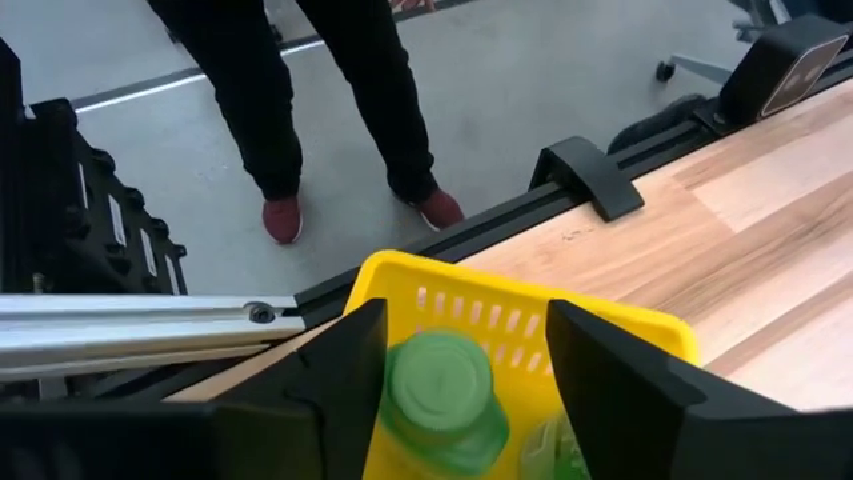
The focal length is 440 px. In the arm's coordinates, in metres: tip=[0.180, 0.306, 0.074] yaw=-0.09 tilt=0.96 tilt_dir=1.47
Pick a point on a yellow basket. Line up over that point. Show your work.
Yellow basket: pixel (443, 295)
Spot straight below the gripper: (451, 407)
Error right in the picture ≈ -0.005 m
Error up in the picture ≈ 0.025 m
Picture right, in the arm's axes = (cos(yaw), sin(yaw)) = (cos(-0.09), sin(-0.09)) = (0.996, -0.090)
Picture up, in the arm's axes = (-sin(yaw), cos(yaw)) = (0.090, 0.996)
Move = error right × picture right + error up × picture up = -0.005 × (0.996, -0.090) + 0.025 × (0.090, 0.996) = (-0.003, 0.025) m
New position = tip + move = (0.180, 0.306) + (-0.003, 0.025) = (0.177, 0.331) m
Distance to move = √((-0.003)² + 0.025²) = 0.025 m
Lined up already (within 0.02 m)? 0.025 ≥ 0.02, so no
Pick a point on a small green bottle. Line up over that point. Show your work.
Small green bottle: pixel (443, 415)
Spot straight below the gripper: (451, 407)
Error right in the picture ≈ -0.008 m
Error up in the picture ≈ -0.025 m
Picture right, in the arm's axes = (cos(yaw), sin(yaw)) = (cos(-0.09), sin(-0.09)) = (0.996, -0.090)
Picture up, in the arm's axes = (-sin(yaw), cos(yaw)) = (0.090, 0.996)
Move = error right × picture right + error up × picture up = -0.008 × (0.996, -0.090) + (-0.025) × (0.090, 0.996) = (-0.010, -0.024) m
New position = tip + move = (0.180, 0.306) + (-0.010, -0.024) = (0.170, 0.282) m
Distance to move = √((-0.010)² + (-0.024)²) = 0.026 m
Lined up already (within 0.02 m)? 0.026 ≥ 0.02, so no
